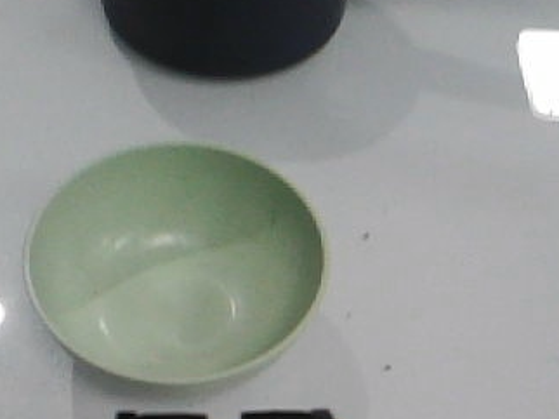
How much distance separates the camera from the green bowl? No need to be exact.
0.46 metres
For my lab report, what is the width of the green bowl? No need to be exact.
0.14 metres
